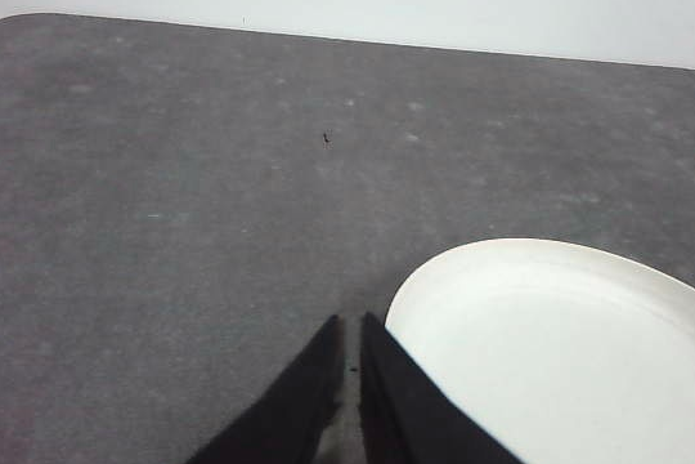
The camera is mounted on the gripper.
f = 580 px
Right or left: which way to slide the gripper toward the white plate seen at (x=577, y=370)? Tell me briefly. From what I can see, right.
How far forward, along the gripper's axis, is the white plate seen at (x=577, y=370) from the tips of the jaws, in cm? Tell me briefly. About 13.8 cm along the axis.
Looking at the wrist feed, should the fingers be moved up or down to point at the white plate seen at (x=577, y=370)? Tell me briefly. Nudge it down.
